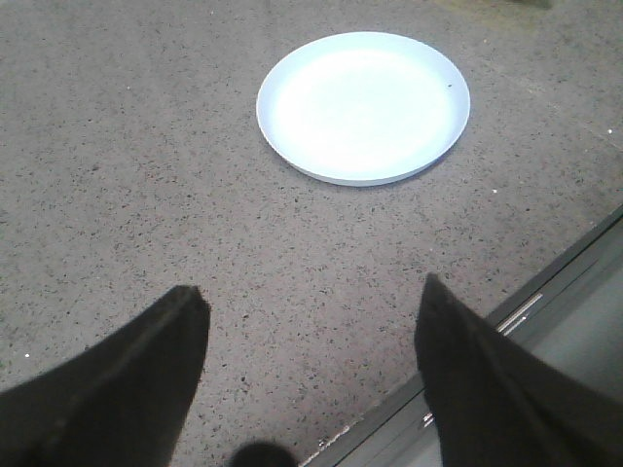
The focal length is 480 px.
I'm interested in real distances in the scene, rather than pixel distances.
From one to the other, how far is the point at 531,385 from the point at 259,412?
0.249 m

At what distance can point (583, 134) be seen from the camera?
1.306 ft

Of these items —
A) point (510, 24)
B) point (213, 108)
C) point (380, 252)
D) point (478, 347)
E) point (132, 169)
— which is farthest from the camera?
point (510, 24)

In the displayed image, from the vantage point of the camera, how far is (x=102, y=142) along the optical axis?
438 millimetres

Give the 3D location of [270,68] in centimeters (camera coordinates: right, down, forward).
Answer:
(-4.2, -14.4, 47.9)

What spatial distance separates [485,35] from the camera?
0.480 metres

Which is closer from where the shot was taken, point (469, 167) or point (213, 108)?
point (469, 167)

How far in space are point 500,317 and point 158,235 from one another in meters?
0.258

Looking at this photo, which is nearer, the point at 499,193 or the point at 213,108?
the point at 499,193

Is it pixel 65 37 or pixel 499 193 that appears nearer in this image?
pixel 499 193

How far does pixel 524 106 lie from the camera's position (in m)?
0.421

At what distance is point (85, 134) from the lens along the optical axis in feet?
1.464

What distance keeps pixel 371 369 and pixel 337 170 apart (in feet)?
0.524

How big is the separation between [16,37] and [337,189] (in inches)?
16.99

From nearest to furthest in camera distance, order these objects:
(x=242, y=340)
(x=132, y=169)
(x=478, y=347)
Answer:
(x=478, y=347)
(x=242, y=340)
(x=132, y=169)

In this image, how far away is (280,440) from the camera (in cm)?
28.5

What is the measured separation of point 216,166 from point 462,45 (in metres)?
0.271

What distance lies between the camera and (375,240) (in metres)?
0.356

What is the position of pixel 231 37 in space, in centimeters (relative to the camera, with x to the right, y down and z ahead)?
(-8.7, -18.7, 51.4)

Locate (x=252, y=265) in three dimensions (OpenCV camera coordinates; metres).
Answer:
(-0.044, 0.039, 0.353)

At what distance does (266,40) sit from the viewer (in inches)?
19.92

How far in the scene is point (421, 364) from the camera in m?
0.115
